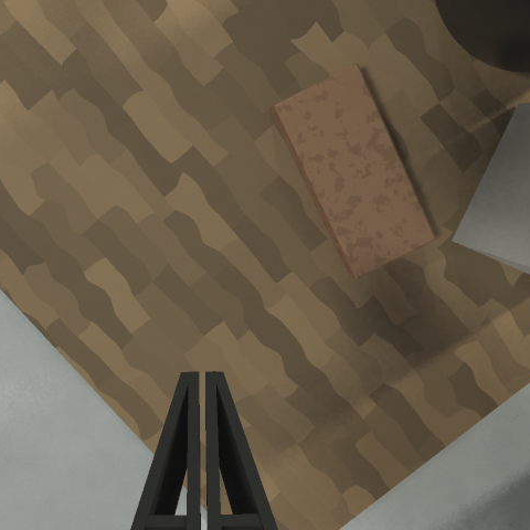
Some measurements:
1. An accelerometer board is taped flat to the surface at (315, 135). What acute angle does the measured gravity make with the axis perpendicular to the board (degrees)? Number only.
0
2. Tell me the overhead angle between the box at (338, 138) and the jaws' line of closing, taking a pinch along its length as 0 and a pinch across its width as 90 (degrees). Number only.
64
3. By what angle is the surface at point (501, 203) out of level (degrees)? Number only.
90
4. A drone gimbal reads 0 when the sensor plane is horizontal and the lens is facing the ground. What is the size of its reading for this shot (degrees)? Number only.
12
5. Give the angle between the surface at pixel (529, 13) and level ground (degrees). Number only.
89
